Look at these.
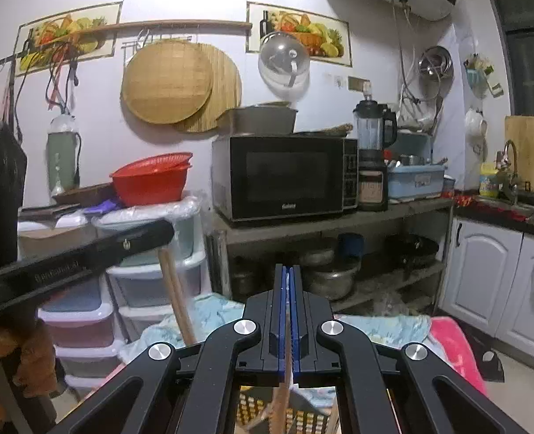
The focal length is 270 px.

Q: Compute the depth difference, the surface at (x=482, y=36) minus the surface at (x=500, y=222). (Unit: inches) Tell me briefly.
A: My estimate is 7.3 in.
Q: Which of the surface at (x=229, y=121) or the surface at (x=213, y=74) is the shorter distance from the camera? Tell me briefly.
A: The surface at (x=229, y=121), by the look of it.
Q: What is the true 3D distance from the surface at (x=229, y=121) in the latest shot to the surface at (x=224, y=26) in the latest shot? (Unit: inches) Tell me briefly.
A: approx 22.7 in
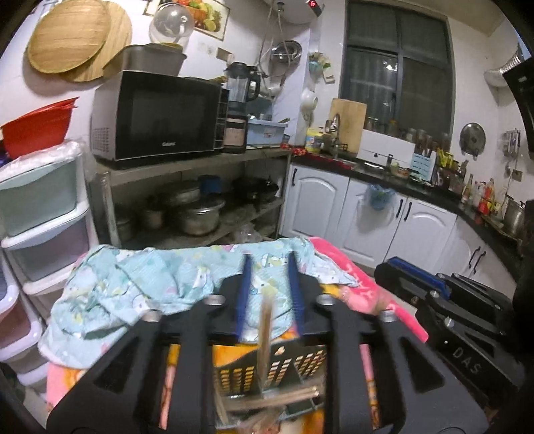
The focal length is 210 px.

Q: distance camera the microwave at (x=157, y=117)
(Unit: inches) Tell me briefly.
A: I'd say 19.6 in.
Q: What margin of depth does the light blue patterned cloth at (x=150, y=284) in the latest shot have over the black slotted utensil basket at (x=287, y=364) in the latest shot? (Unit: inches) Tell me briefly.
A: 5.9 in more distance.
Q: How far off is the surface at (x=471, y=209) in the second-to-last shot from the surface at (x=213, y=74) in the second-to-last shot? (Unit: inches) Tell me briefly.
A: Roughly 54.1 in in a straight line.
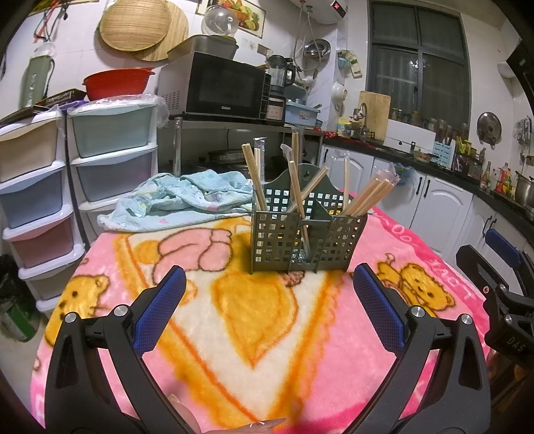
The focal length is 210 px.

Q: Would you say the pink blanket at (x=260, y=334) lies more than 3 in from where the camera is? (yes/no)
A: yes
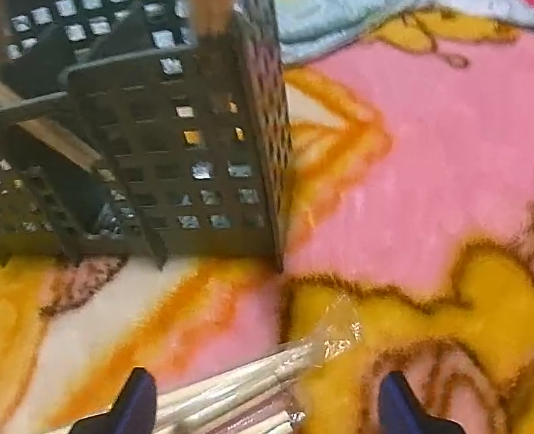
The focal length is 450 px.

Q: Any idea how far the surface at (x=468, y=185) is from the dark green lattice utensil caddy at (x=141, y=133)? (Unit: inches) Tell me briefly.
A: Best guess: 6.2 in.
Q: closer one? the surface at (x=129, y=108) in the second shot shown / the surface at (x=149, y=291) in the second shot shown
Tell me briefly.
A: The surface at (x=149, y=291) in the second shot shown sits closer.
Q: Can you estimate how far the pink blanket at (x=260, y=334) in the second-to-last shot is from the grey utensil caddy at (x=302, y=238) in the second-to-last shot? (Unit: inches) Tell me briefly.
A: It comes to 6.1 in.
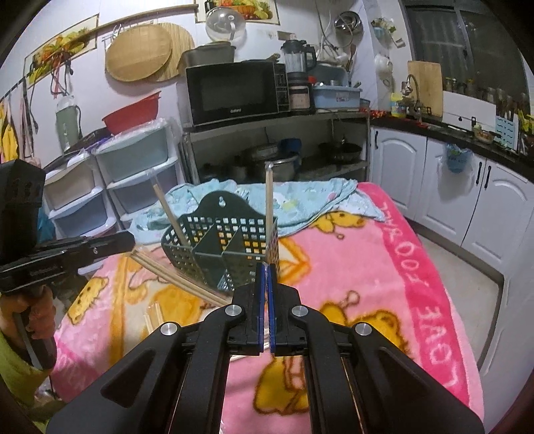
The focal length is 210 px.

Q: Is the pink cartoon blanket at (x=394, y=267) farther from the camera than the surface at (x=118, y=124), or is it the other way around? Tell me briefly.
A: It's the surface at (x=118, y=124).
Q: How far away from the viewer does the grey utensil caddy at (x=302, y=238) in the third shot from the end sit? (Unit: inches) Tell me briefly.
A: It's roughly 12.2 in from the lens.
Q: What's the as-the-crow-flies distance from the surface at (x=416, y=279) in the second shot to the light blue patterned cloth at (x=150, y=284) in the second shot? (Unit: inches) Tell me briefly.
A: Just about 16.8 in.
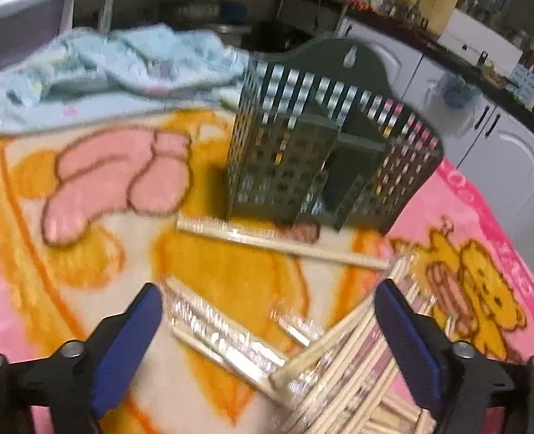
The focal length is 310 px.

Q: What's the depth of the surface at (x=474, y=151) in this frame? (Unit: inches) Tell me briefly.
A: Maybe 46.0 in.
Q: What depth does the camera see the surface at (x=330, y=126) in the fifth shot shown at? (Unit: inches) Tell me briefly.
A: The surface at (x=330, y=126) in the fifth shot shown sits about 57.9 in away.
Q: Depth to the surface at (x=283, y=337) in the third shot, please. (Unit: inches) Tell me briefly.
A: The surface at (x=283, y=337) in the third shot sits about 8.3 in away.
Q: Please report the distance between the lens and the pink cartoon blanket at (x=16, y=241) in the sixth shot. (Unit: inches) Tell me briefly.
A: 6.9 in.
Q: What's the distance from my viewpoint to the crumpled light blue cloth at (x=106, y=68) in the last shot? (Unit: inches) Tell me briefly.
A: I'd say 12.5 in.
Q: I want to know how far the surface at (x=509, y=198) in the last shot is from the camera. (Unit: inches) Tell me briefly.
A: Somewhere near 44.8 in.
